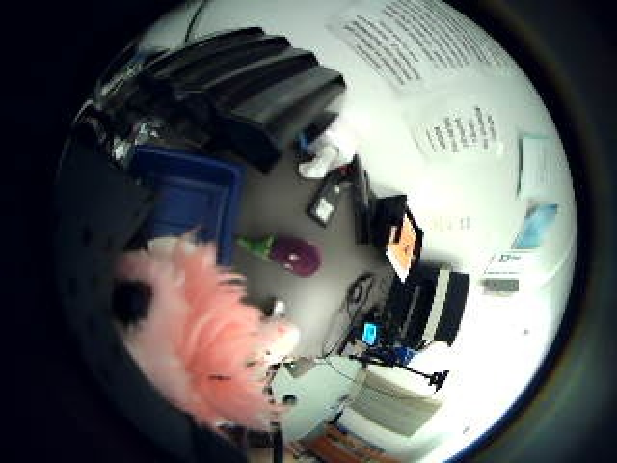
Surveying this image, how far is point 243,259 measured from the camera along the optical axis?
0.334 metres

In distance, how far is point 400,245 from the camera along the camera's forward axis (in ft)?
1.721

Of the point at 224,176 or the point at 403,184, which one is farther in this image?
the point at 403,184

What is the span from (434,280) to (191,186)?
1.476 m

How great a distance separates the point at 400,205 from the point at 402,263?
24.4 centimetres

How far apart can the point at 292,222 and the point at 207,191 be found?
0.789 ft

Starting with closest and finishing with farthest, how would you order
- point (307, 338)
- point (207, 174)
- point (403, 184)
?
1. point (207, 174)
2. point (307, 338)
3. point (403, 184)

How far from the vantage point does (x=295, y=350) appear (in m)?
0.356

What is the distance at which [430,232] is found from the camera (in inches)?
26.76

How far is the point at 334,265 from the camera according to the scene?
469mm

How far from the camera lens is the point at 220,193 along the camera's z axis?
0.320 meters

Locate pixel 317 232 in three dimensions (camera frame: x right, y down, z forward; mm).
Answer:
(12, 30, 454)

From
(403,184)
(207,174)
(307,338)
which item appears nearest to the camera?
(207,174)

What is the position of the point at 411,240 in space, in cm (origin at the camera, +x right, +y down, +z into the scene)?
(45.7, 8.0, 59.2)

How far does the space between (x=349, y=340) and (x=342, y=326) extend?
102mm

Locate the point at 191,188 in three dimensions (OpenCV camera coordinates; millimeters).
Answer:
(-294, -85, 281)

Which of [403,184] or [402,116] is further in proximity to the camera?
[403,184]

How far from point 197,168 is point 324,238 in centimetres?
39.3

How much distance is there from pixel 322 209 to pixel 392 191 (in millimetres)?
378

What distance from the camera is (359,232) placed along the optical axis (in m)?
0.542

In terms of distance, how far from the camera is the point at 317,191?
0.475 meters

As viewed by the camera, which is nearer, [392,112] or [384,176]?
[392,112]

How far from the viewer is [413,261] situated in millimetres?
623
